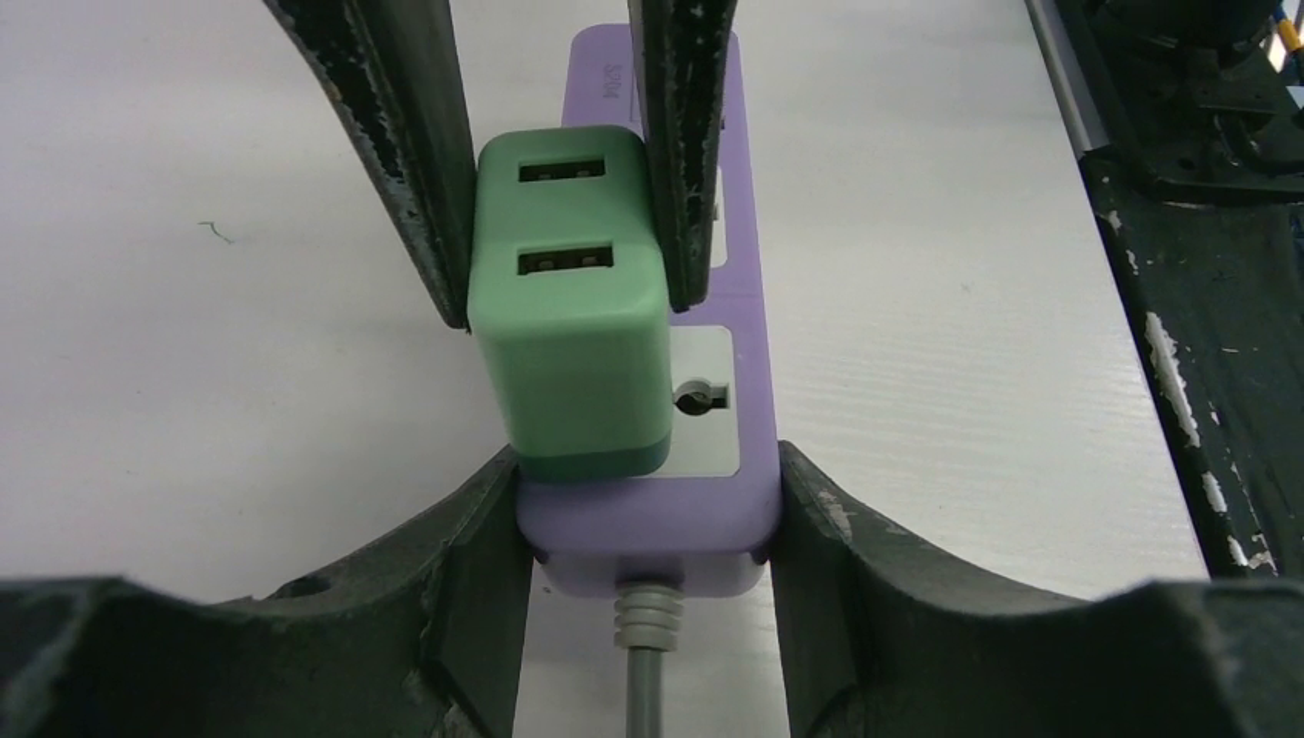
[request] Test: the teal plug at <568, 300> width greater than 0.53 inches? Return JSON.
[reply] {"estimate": true}
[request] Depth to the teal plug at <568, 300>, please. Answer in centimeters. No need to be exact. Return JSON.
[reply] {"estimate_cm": 8}
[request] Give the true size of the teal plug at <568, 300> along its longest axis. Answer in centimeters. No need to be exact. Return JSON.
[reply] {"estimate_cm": 5}
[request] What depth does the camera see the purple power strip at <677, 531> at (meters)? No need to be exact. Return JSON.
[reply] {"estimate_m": 0.11}
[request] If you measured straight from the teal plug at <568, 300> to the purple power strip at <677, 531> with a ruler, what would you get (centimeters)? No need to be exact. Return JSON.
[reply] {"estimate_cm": 5}
